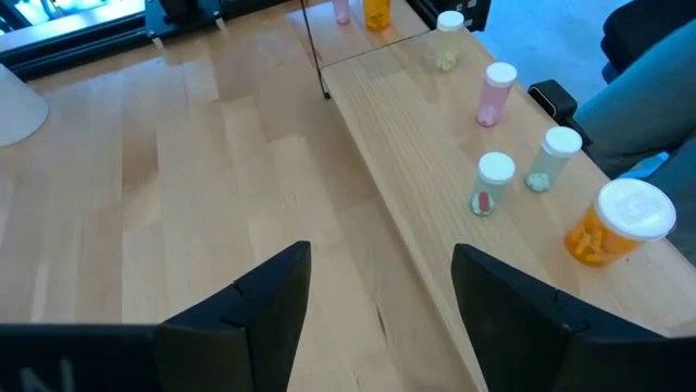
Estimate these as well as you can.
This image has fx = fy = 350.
1. Would nudging the bottle near (561, 145) a little to the left in the camera's view make the gap between the bottle near (561, 145) and the gripper smaller or larger?
Options: larger | smaller
smaller
2. If a wipe transition reveals the image starting from the left edge, is the gripper revealed before or after the bottle near (561, 145)?
Options: after | before
before
3. If you pan a magnifier upward starting at the photo's bottom edge, which of the white cap near (634, 207) or the bottle near (561, 145) does it pass over first?
Options: the bottle | the white cap
the white cap
